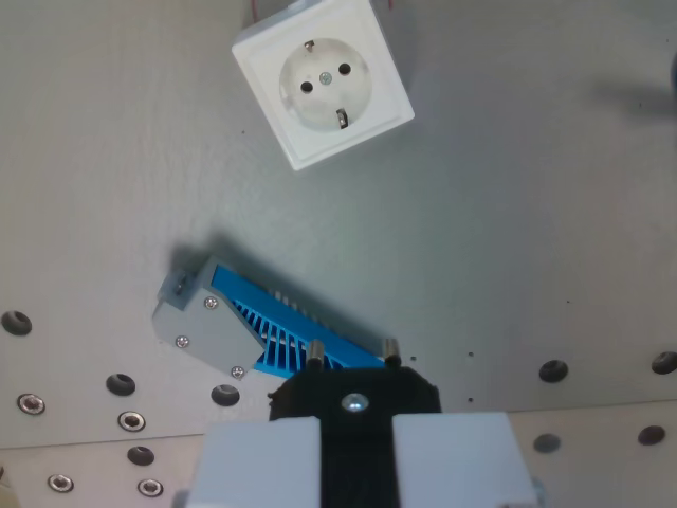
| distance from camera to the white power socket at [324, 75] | 29 centimeters |
